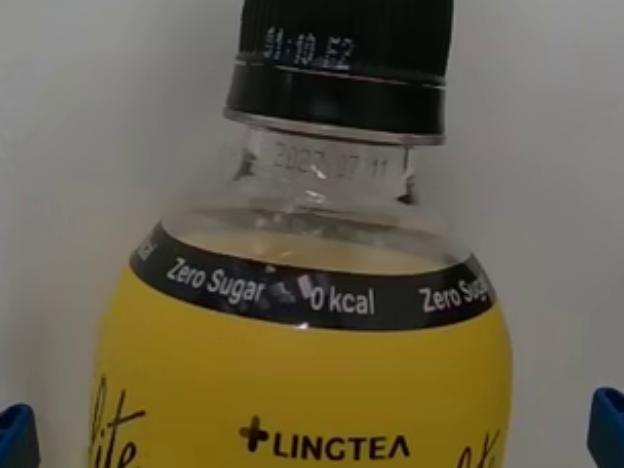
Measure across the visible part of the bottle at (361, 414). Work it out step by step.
Actual size: about 5.7 cm
Edge pixels: (93, 394), (507, 425)
Size in pixels = sqrt((507 - 93)^2 + (425 - 394)^2) = 415 px
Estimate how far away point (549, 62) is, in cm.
16.7
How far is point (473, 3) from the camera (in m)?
0.16
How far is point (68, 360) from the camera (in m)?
0.15
